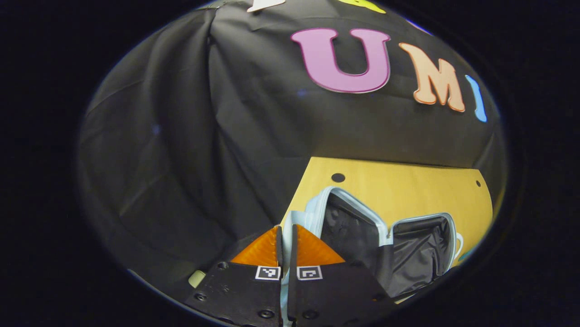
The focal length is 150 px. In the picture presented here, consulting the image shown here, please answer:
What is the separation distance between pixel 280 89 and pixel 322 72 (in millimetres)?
180

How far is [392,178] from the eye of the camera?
458 millimetres

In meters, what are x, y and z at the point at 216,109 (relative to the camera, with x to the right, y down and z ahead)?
(-0.323, -0.288, 0.540)

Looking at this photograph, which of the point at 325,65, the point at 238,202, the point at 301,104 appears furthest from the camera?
the point at 238,202

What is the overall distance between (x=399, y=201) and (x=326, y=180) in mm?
286

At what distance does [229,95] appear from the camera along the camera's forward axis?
1.720 feet

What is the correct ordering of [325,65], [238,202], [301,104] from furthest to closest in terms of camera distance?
[238,202]
[301,104]
[325,65]

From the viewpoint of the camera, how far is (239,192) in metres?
0.744

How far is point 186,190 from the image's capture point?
1.643ft

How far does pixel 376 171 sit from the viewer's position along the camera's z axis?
0.508m

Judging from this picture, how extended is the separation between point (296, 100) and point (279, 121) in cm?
13.1

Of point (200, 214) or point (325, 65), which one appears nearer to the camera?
point (325, 65)

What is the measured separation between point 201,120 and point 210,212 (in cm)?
50.5

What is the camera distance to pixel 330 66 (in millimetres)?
359

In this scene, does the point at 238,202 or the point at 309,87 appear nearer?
the point at 309,87

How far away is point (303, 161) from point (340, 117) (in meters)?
0.301

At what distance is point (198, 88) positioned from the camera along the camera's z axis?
42.4 centimetres

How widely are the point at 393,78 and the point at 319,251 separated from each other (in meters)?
0.559

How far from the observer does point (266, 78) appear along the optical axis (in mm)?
463

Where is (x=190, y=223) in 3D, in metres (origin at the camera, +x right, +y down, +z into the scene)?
(-0.473, 0.308, 0.519)

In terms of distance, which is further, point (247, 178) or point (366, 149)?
point (247, 178)

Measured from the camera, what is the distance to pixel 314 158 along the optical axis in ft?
2.158

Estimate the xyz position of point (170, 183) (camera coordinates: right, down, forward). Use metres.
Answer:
(-0.469, 0.077, 0.423)
